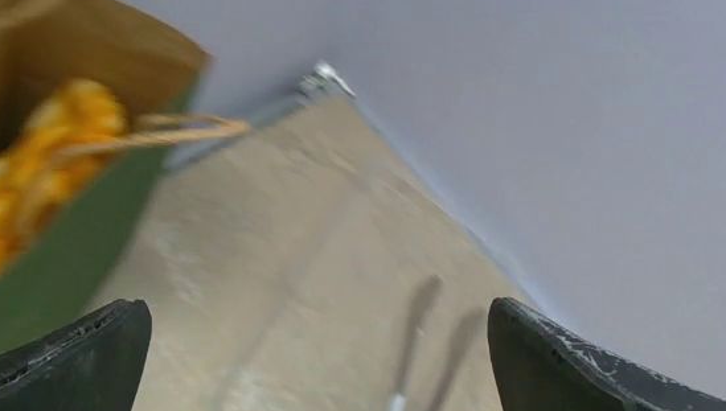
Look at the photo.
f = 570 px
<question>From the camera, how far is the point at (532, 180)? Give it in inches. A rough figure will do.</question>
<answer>26</answer>
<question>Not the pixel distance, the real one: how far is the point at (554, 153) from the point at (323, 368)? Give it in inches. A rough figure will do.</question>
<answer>13</answer>
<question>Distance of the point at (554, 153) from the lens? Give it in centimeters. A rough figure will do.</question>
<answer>63</answer>
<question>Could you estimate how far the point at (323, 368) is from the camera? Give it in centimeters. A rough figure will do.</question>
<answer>54</answer>
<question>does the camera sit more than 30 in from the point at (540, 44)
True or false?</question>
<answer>False.</answer>
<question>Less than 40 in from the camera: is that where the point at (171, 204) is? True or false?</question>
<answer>True.</answer>
